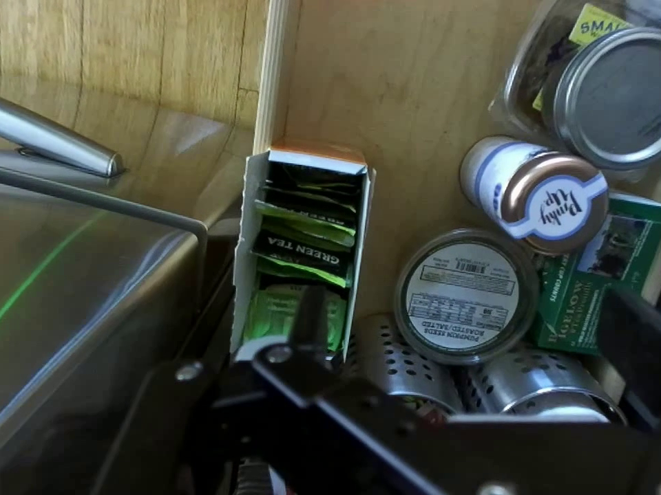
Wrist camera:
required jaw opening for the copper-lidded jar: 6.0 cm
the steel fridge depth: 23.7 cm
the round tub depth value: 41.9 cm
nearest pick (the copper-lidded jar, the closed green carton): The copper-lidded jar
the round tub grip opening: 11.8 cm
